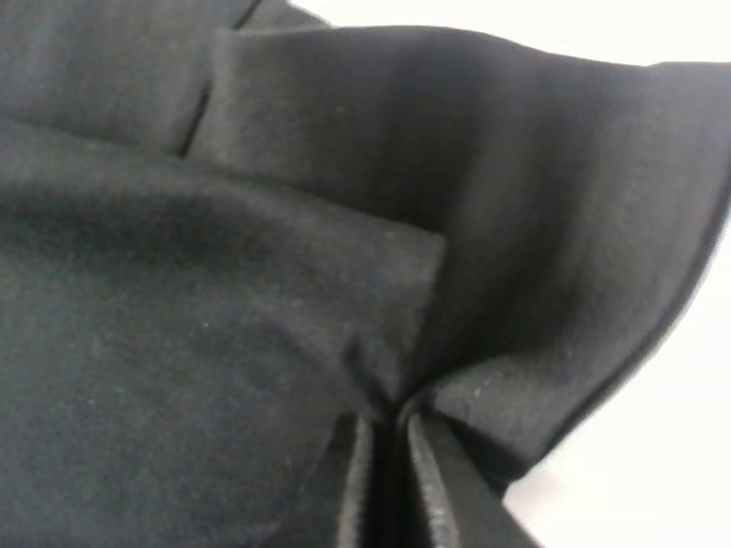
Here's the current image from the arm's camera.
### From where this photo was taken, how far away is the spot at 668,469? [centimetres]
About 10.2 cm from the camera.

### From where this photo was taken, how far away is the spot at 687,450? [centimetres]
About 10.5 cm from the camera.

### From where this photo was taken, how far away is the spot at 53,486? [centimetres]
About 12.2 cm from the camera.

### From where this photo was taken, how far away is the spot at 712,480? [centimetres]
About 9.7 cm from the camera.

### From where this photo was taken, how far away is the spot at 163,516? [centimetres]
About 11.8 cm from the camera.

